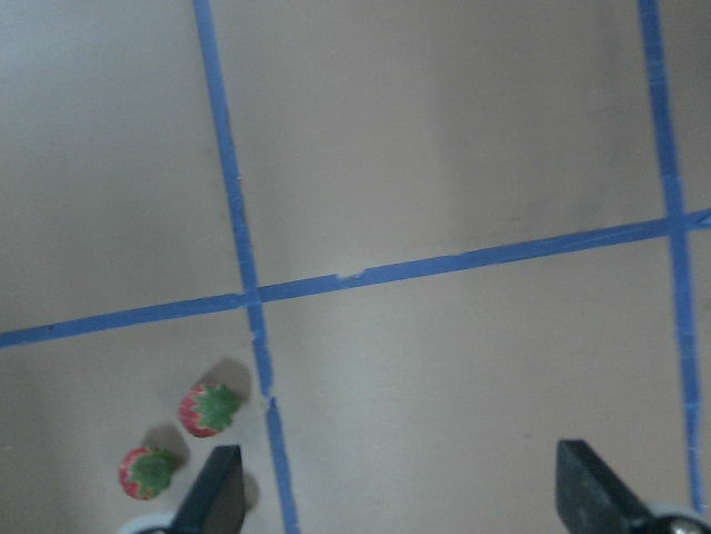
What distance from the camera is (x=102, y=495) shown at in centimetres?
34.1

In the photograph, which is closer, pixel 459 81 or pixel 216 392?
pixel 459 81

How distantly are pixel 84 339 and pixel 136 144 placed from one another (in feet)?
0.425

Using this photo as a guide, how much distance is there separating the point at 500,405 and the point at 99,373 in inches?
9.97

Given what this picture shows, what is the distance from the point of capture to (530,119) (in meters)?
0.288

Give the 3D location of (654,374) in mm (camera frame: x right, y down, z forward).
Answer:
(171, 60, 294)

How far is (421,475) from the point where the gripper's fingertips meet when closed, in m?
0.171

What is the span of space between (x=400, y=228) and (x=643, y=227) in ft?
0.444

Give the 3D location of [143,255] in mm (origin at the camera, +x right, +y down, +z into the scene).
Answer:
(-133, -9, 321)

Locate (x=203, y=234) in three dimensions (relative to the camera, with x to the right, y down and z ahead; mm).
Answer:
(-94, -21, 315)

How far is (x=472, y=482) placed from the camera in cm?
31.2

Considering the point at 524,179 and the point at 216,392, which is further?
the point at 216,392

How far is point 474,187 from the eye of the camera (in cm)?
29.5

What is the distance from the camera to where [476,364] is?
1.000ft

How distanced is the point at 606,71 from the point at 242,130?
207mm

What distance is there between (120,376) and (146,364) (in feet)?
0.065

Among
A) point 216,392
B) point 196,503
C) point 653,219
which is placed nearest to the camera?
point 196,503

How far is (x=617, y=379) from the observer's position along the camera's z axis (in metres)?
0.296

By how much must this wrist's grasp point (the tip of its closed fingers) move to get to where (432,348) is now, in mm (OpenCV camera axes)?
(33, -10, 146)

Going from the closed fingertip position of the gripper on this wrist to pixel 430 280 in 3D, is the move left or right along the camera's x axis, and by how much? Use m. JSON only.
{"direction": "right", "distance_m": 0.031}

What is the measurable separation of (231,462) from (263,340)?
7.30 inches

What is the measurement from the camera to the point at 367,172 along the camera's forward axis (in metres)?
0.301

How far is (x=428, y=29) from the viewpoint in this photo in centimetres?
28.9

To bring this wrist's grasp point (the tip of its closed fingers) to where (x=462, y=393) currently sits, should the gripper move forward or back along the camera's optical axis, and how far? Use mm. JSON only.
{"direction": "forward", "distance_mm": 147}

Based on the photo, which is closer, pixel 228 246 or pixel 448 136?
pixel 448 136

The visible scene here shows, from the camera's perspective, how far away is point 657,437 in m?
0.297

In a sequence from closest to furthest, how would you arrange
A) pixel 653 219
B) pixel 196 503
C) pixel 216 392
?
pixel 196 503
pixel 653 219
pixel 216 392
